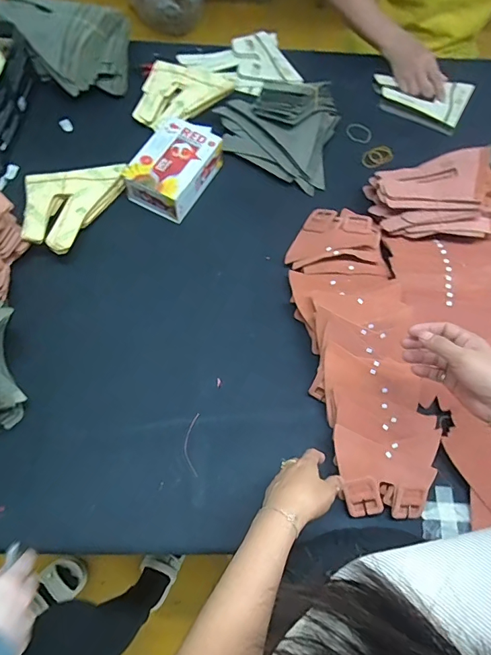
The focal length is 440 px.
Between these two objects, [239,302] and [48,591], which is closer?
[239,302]

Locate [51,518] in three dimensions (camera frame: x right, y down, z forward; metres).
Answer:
(-0.263, 0.258, 0.589)

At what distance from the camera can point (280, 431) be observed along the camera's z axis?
64.7 cm

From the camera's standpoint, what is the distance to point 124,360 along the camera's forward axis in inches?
26.69

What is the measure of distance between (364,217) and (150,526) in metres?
0.59

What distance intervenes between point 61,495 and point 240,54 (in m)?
0.90

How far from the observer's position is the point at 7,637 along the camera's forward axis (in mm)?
400

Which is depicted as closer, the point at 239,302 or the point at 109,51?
the point at 239,302

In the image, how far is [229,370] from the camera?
67.6 cm

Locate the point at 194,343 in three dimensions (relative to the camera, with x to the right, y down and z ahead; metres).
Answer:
(-0.081, 0.026, 0.693)

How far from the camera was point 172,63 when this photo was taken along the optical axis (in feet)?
2.85

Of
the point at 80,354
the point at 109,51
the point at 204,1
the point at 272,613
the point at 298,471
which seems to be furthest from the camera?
the point at 204,1

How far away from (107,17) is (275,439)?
83.5 centimetres

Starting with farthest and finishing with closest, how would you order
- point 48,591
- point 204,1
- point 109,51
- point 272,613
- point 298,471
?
point 204,1 → point 48,591 → point 109,51 → point 298,471 → point 272,613

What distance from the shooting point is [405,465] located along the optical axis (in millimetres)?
590

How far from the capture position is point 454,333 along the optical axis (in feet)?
1.63

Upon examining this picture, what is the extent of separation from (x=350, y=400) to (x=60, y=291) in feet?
1.59

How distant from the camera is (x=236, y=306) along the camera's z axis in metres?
0.72

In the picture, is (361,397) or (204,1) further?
(204,1)

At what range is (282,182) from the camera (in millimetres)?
800

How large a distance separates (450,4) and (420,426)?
872 mm

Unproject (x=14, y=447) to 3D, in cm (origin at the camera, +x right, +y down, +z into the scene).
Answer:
(-32.7, 17.0, 61.6)

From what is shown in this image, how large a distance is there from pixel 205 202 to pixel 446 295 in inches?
17.21
